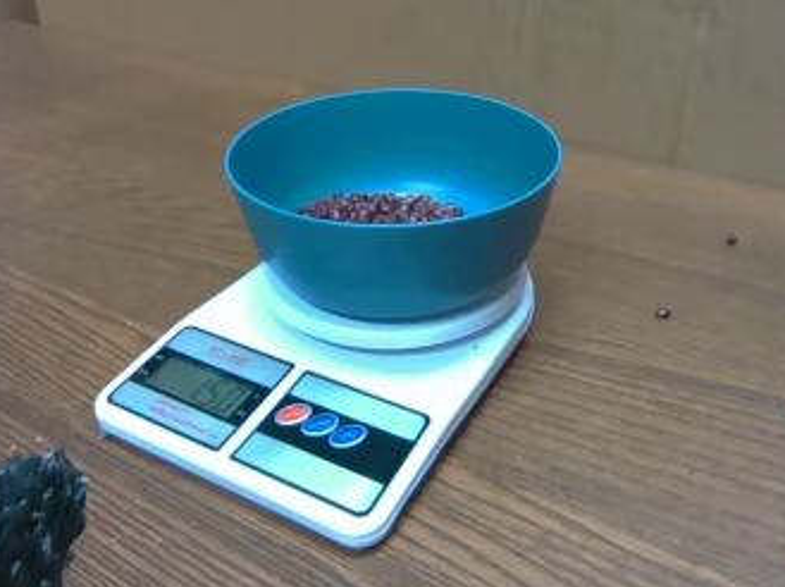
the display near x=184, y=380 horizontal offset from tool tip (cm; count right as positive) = -13.1
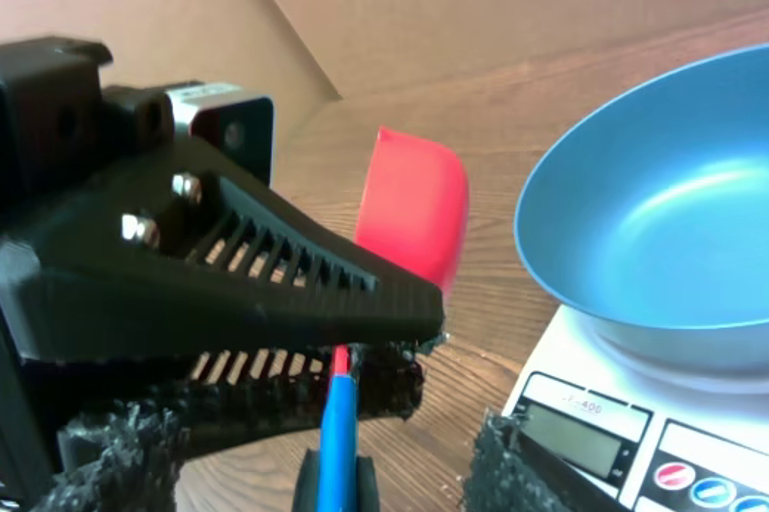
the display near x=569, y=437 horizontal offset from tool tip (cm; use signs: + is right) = +12.6
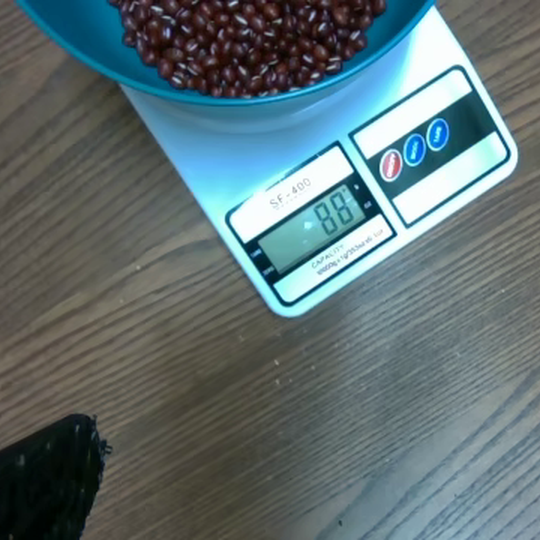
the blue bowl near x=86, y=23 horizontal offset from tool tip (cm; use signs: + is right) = -10.1
